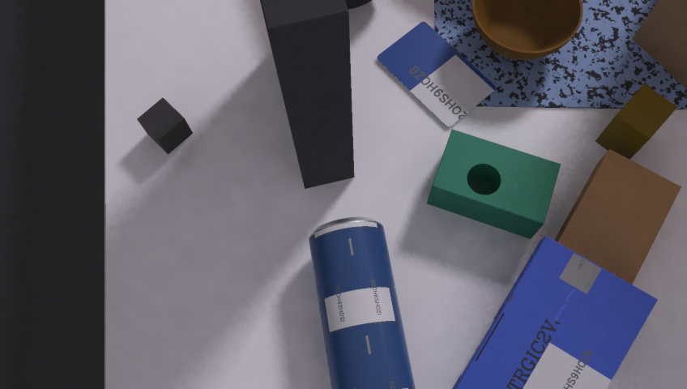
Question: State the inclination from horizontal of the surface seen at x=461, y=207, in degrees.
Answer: 90 degrees

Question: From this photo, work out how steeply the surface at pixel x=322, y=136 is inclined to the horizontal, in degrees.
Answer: 90 degrees

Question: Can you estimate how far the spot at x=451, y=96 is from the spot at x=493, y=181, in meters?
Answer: 0.084 m

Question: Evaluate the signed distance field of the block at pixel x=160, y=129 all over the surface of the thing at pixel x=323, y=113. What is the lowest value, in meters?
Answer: 0.076 m

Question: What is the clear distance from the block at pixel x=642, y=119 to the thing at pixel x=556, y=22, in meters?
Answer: 0.062 m

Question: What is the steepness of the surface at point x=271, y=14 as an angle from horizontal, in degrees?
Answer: 0 degrees

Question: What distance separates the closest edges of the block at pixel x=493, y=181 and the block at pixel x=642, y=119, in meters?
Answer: 0.053 m

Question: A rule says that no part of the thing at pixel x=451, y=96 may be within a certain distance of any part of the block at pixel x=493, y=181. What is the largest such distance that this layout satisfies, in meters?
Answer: 0.019 m

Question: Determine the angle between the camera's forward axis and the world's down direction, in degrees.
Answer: 20 degrees

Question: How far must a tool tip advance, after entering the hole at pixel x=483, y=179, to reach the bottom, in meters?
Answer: 0.028 m

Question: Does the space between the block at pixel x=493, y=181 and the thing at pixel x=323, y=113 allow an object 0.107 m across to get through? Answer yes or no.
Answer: no

